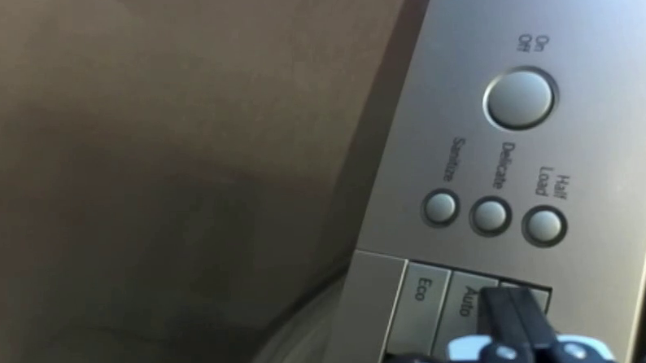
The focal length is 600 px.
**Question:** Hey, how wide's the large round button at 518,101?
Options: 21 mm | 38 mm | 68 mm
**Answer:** 21 mm

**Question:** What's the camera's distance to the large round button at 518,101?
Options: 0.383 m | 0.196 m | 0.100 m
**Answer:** 0.196 m

